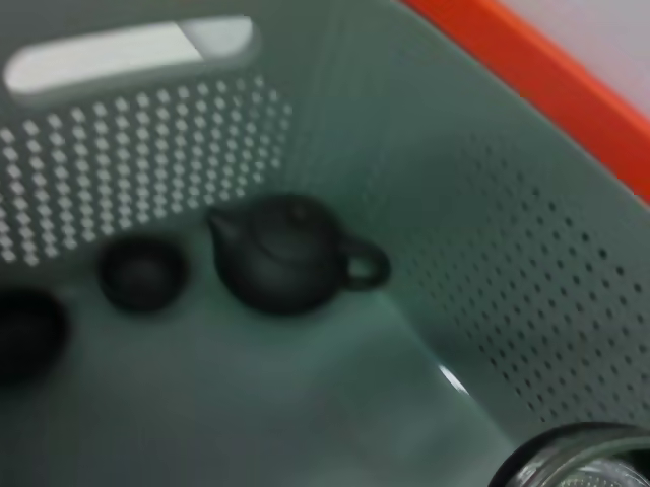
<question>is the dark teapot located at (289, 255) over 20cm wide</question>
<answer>no</answer>
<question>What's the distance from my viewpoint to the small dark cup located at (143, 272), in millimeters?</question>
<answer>From where the picture was taken, the small dark cup located at (143, 272) is about 344mm away.</answer>
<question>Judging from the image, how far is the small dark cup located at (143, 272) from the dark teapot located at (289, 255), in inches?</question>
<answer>The distance of the small dark cup located at (143, 272) from the dark teapot located at (289, 255) is about 3.3in.</answer>
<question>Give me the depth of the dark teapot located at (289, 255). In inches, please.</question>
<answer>The estimated depth of the dark teapot located at (289, 255) from the camera is 13.3in.</answer>
